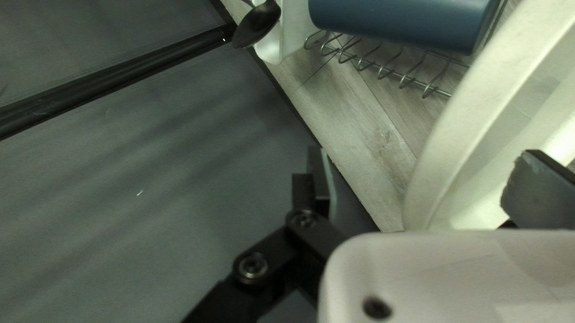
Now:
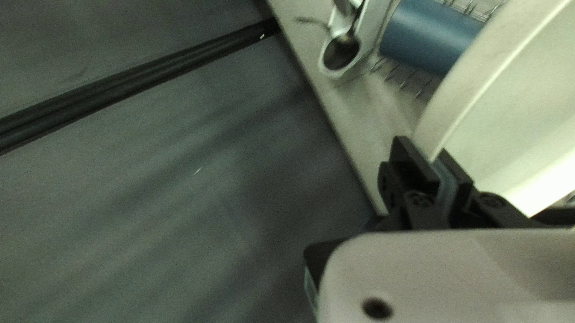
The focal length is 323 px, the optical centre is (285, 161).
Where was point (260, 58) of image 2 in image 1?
[222, 62]
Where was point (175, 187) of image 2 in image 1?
[108, 212]
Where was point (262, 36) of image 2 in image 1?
[225, 38]
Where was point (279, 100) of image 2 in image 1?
[245, 106]
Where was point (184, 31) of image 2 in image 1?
[131, 41]
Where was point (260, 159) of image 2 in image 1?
[220, 174]
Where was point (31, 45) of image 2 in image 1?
out of view
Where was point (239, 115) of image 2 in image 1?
[194, 126]
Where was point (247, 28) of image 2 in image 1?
[207, 32]
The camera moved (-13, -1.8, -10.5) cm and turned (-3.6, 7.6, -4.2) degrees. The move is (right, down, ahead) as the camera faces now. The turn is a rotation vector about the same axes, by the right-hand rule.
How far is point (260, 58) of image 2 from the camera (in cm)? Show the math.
Same point in image 1: (222, 62)
Lens distortion: small
Without the rotation = (222, 62) rotated by (3.6, -7.6, 4.2) degrees = (183, 29)
Shift in x = 183 − 260 = -77 px
Pixels from centre = 183 − 285 = -102 px
Depth = (focal length × move right − pixels from centre × move ahead) / shift = (323 × (-13) − (-102) × (-10.5)) / (-77) = (-4199 − 1071) / (-77) = -5270 / (-77) = 68.4 cm
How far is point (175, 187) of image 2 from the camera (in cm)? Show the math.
Same point in image 1: (108, 212)
Lens distortion: small
Without the rotation = (108, 212) rotated by (3.6, -7.6, 4.2) degrees = (46, 179)
Shift in x = 46 − 175 = -129 px
Pixels from centre = 46 − 285 = -239 px
Depth = (focal length × move right − pixels from centre × move ahead) / shift = (323 × (-13) − (-239) × (-10.5)) / (-129) = (-4199 − 2509.5) / (-129) = -6708.5 / (-129) = 52.0 cm
